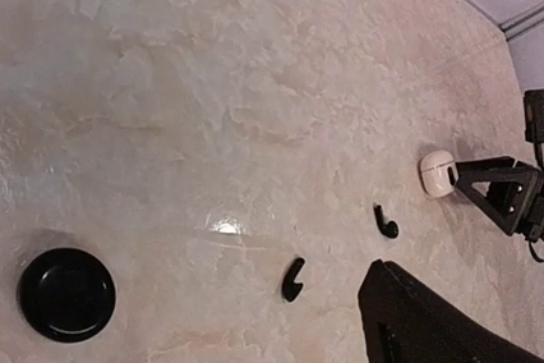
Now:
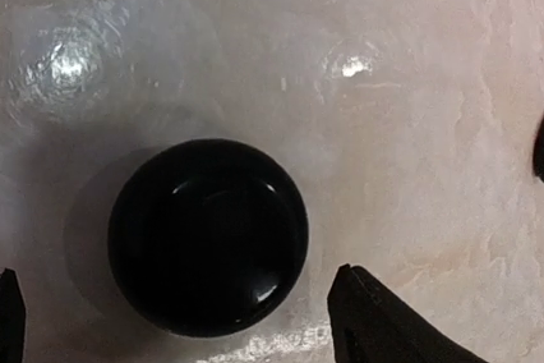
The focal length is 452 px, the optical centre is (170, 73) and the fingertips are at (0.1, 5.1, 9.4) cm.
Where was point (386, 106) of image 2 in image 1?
[170, 246]
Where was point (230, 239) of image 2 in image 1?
[75, 292]
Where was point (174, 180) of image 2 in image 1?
[52, 262]
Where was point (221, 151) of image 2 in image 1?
[75, 253]
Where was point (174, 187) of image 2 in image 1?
[50, 265]
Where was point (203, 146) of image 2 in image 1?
[67, 250]
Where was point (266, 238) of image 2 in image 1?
[92, 295]
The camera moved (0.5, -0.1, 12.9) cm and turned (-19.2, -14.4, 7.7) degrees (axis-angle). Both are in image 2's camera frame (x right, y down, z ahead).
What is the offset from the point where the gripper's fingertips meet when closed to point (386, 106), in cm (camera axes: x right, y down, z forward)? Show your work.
Same point in image 1: (170, 246)
Lens distortion: too large to triangulate
Depth by eye ≈ 13.1 cm
Right of the camera ≈ 6.8 cm
Down from the camera ≈ 1.0 cm
From the fingertips = (right, down, depth) - fingertips = (6.8, 1.0, 13.1) - (0.1, 5.1, 9.4) = (6.7, -4.1, 3.7) cm
Between the fingers? no
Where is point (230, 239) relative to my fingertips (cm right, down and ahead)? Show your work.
Same point in image 1: (75, 292)
Lens distortion: too large to triangulate
Depth by eye ≈ 9.6 cm
Right of the camera ≈ 1.4 cm
Down from the camera ≈ 3.7 cm
From the fingertips = (right, down, depth) - fingertips = (1.4, 3.7, 9.6) - (0.1, 5.1, 9.4) = (1.3, -1.4, 0.2) cm
Between the fingers? maybe
